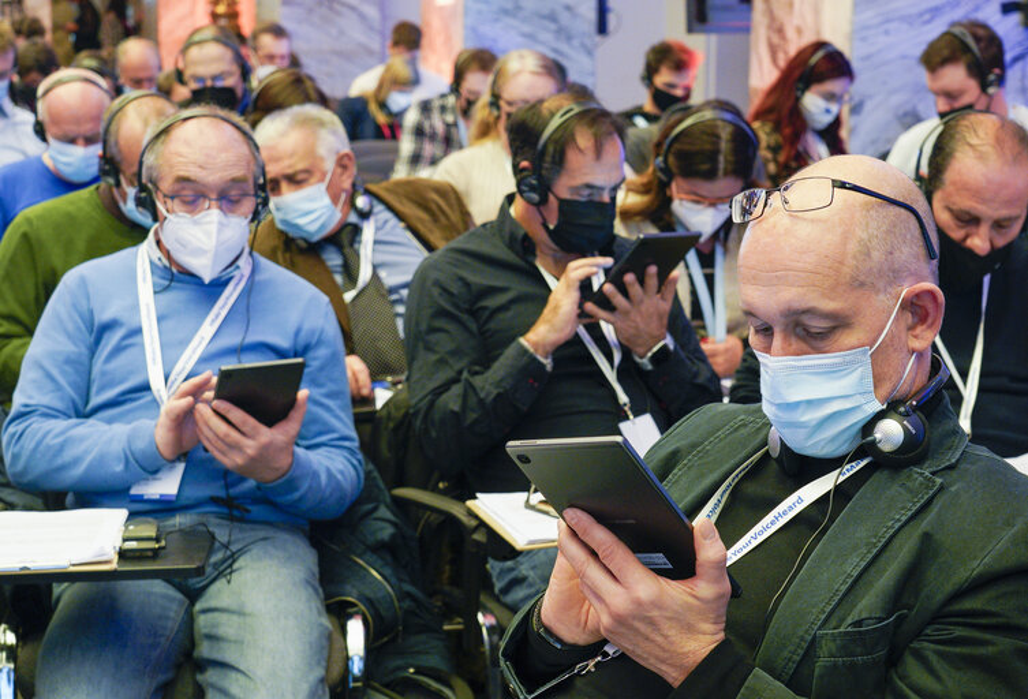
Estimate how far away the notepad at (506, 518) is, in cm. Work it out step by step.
Edge pixels: (472, 513), (556, 514)
Physical size ≈ 19.7 cm
Size in pixels = √((556 - 472)² + (514 - 513)²) = 84 px
Focal length ≈ 1210 px
Distance from the camera = focal length × physical size / size in pixels = 1210 × 19.7 / 84 = 283.8 cm
